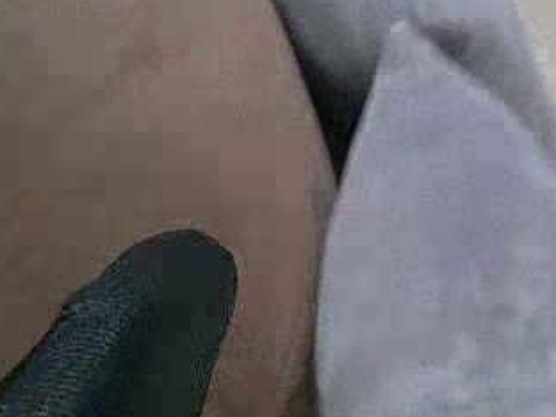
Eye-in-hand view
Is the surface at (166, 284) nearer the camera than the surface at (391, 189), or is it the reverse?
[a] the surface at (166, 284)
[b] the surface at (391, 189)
a
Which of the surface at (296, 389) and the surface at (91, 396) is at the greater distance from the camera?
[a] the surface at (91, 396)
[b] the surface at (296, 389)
b
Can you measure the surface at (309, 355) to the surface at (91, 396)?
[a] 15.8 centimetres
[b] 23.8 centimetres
b
